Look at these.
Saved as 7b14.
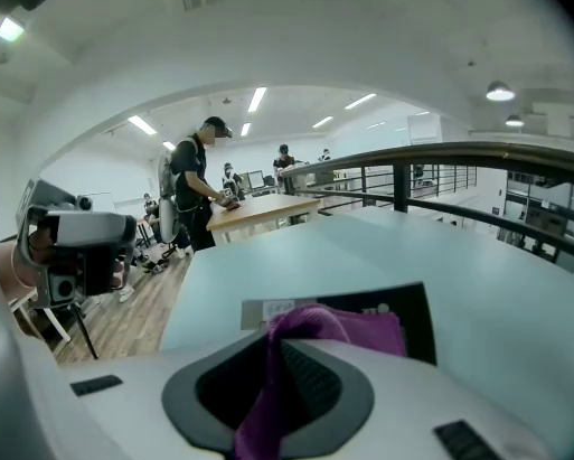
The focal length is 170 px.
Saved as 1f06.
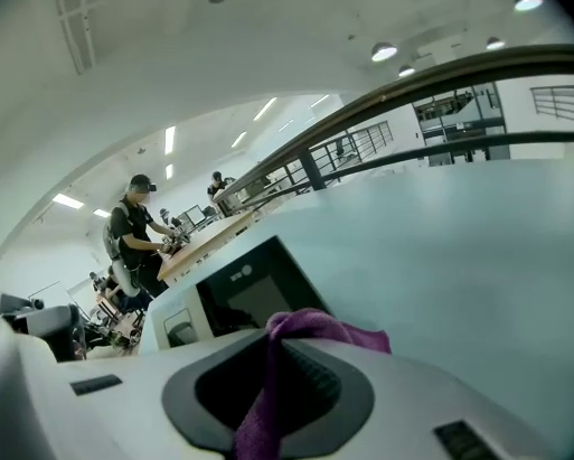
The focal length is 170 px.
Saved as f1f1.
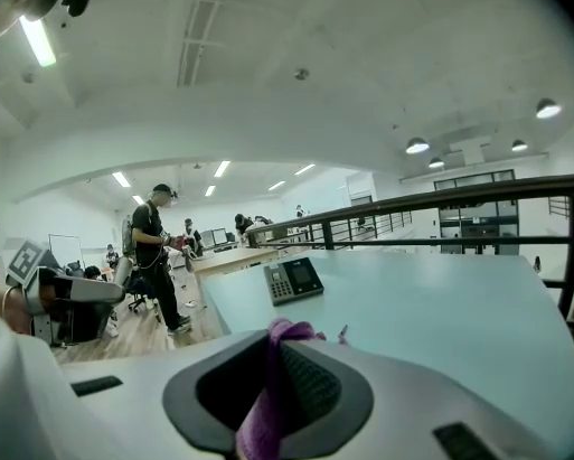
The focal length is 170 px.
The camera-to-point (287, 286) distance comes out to 474 millimetres.
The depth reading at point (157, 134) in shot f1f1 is 1751 millimetres.
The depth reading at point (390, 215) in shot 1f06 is 299 millimetres.
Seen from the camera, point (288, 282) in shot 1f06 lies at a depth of 131 millimetres.
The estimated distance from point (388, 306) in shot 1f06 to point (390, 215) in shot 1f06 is 207 millimetres.
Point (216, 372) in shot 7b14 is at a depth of 53 millimetres.
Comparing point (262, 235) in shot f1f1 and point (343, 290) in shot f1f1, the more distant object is point (262, 235) in shot f1f1.
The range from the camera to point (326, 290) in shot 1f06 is 209 millimetres.
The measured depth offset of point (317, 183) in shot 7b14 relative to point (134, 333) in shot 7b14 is 1418 millimetres.
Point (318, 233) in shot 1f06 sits 377 millimetres from the camera.
